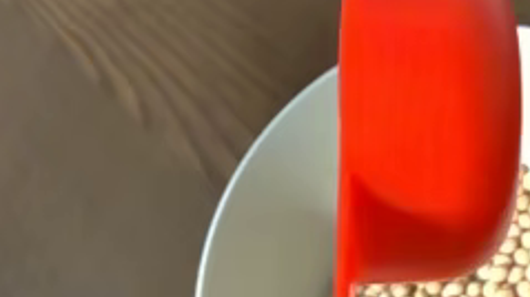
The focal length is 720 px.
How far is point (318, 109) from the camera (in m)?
0.267
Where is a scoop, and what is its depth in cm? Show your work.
Location: (426, 63)
Opposite edges: (341, 154), (518, 159)
Apparent size = √((518 − 341)² + (159 − 154)²) = 177 px
True size ≈ 2.5 cm
Depth = focal length × true size ÷ apparent size = 720 × 2.5 ÷ 177 = 10.2 cm
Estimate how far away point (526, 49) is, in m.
0.229
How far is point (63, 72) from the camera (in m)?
0.518
